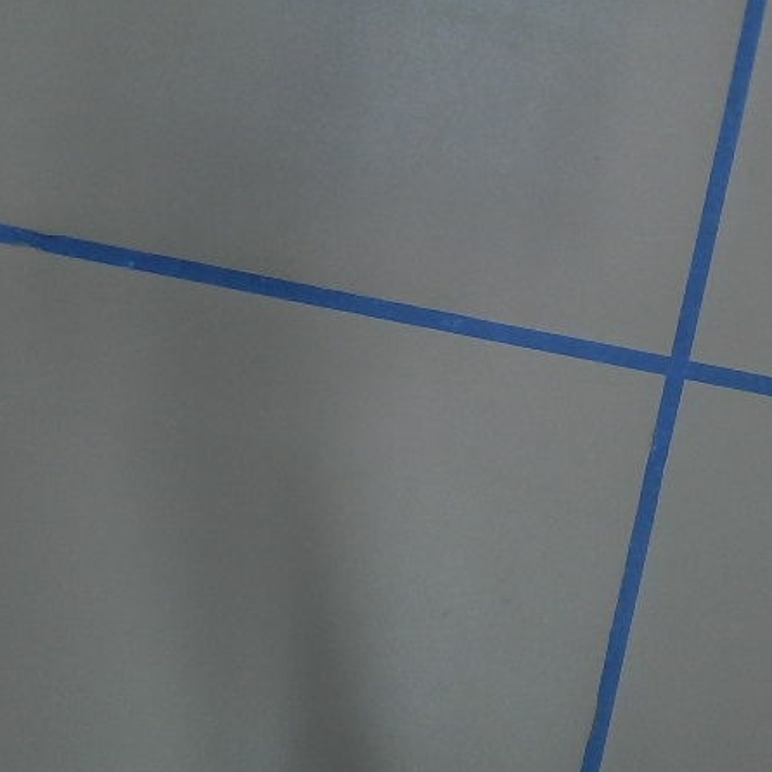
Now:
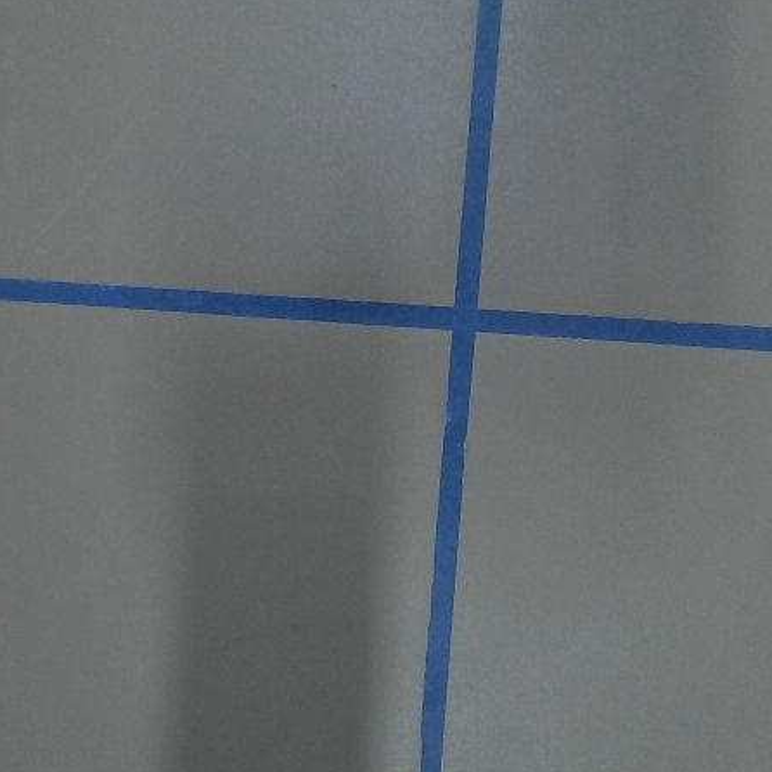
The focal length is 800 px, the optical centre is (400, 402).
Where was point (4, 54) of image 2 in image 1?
[309, 81]
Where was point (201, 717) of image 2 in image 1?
[419, 666]
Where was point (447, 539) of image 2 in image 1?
[638, 541]
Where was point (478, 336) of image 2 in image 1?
[686, 383]
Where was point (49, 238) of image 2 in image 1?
[333, 251]
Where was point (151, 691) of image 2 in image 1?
[378, 642]
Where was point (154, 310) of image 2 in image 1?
[419, 326]
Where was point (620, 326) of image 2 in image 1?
out of view
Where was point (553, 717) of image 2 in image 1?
[701, 687]
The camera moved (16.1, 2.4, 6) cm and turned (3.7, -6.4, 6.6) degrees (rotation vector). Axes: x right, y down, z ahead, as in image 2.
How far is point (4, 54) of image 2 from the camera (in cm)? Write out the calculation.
In image 1: (309, 81)
Lens distortion: small
Corrected for the turn = (309, 81) rotated by (-3.7, 6.4, -6.6) degrees = (367, 149)
Disparity in x = 367 - 4 = 363 px
Pixels from centre = 367 - 400 = -33 px
Depth = (focal length · move right - pixels from centre · move ahead) / disparity = (800 · 16.1 - (-33) · 6) / 363 = (12880 - (-198)) / 363 = 13078 / 363 = 36.0 cm
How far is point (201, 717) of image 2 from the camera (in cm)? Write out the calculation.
In image 1: (419, 666)
Lens distortion: small
Corrected for the turn = (419, 666) rotated by (-3.7, 6.4, -6.6) degrees = (545, 719)
Disparity in x = 545 - 201 = 344 px
Pixels from centre = 545 - 400 = 145 px
Depth = (focal length · move right - pixels from centre · move ahead) / disparity = (800 · 16.1 - 145 · 6) / 344 = (12880 - 870) / 344 = 12010 / 344 = 34.9 cm
